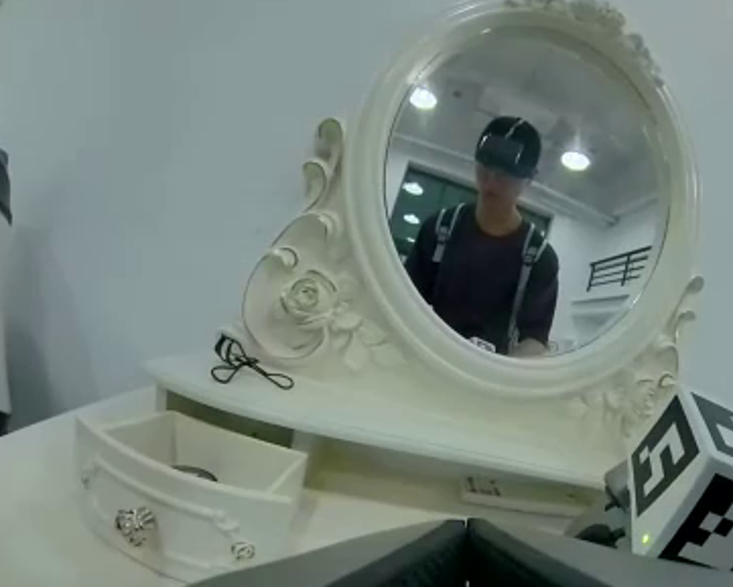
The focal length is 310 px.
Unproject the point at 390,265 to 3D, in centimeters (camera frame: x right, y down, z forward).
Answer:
(2.8, -3.5, 38.1)

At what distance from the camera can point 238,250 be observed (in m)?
0.448

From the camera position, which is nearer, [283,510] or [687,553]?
[687,553]

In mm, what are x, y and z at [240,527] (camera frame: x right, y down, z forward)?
(-85, 131, 154)

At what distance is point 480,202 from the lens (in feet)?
1.420

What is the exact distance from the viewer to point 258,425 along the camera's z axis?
0.938 ft

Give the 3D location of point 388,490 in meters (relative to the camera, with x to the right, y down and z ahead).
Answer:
(0.015, 0.227, 0.315)

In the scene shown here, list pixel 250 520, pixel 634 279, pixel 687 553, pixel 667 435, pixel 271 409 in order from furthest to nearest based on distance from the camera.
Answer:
pixel 634 279, pixel 271 409, pixel 250 520, pixel 667 435, pixel 687 553

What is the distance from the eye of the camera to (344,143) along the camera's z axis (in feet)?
1.332

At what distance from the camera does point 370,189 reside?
1.295 ft

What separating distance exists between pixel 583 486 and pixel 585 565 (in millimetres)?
296

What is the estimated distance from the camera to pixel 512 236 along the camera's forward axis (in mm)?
423

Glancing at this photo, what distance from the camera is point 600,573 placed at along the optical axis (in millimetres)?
36

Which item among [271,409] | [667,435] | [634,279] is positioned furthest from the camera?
[634,279]

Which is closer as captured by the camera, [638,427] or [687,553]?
[687,553]

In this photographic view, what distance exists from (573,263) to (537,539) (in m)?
0.452

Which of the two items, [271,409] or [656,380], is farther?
[656,380]

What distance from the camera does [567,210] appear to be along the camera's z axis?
0.420m

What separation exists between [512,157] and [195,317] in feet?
1.702

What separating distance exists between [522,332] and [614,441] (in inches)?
9.26

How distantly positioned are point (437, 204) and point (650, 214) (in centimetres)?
37.3

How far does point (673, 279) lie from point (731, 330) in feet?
0.660

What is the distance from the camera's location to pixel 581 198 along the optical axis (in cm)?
41.8
